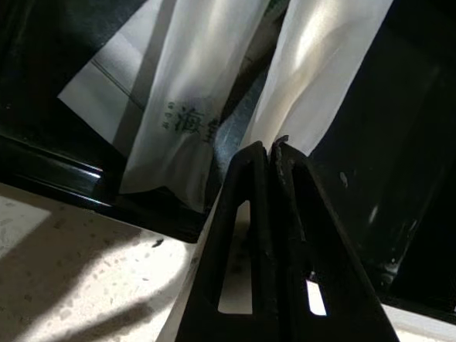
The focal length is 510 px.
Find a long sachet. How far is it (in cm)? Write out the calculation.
Pixel: (327, 55)
Opposite edges: (286, 19), (364, 56)
Size in the image = sqrt((364 - 286)^2 + (56 - 19)^2) = 86 px
Physical size ≈ 2.9 cm
Distance = focal length * physical size / size in the image = 510 * 2.9 / 86 = 17.2 cm
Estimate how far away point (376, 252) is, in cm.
23.8
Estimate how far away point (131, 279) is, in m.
0.222
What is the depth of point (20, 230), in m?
0.202
